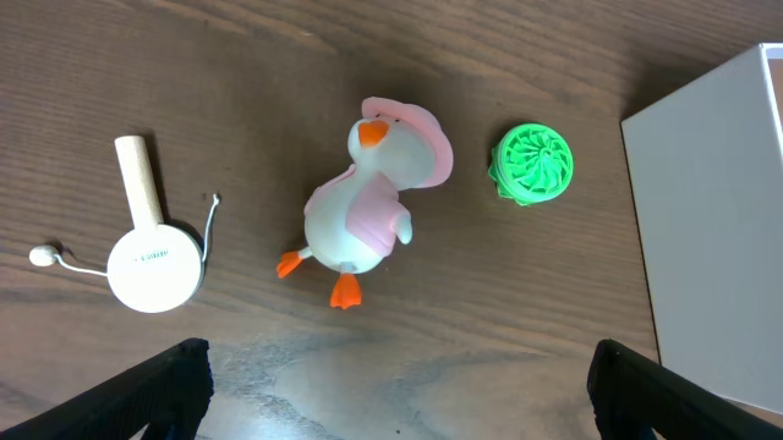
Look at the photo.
**If a visual-servo error is the duck toy's pixel position minus the green disc's, does the x part of that error point right or left?**
left

**Viewing this photo on a small screen that starts at the top and scrolls down, which of the pink hat or the duck toy comes into view last?**
the duck toy

**Viewed from the camera, which direction does the pink hat move if it trades places with the green disc: left or right?**
right

